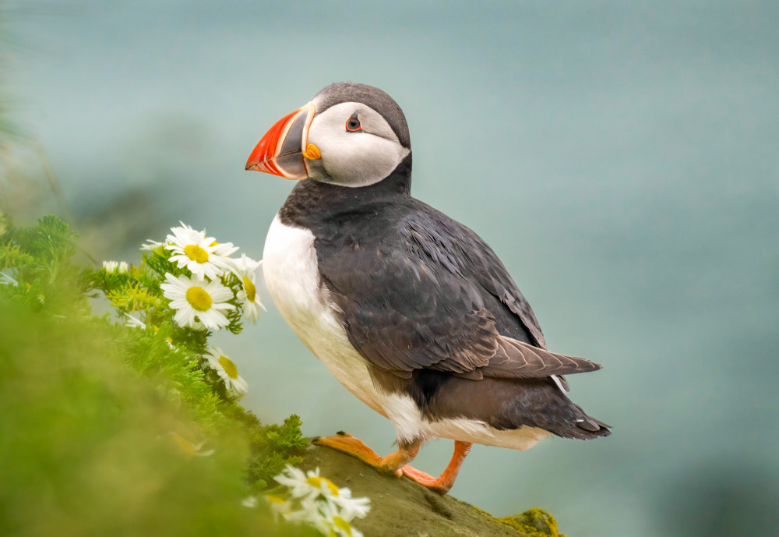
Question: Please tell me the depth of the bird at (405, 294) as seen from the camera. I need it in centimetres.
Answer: 41.5 centimetres

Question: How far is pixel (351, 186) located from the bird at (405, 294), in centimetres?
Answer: 7.0 centimetres

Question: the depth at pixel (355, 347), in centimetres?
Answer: 42.5 centimetres

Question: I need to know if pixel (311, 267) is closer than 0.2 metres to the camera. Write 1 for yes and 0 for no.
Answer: 0

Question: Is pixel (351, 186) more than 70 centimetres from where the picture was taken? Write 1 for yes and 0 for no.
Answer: 0

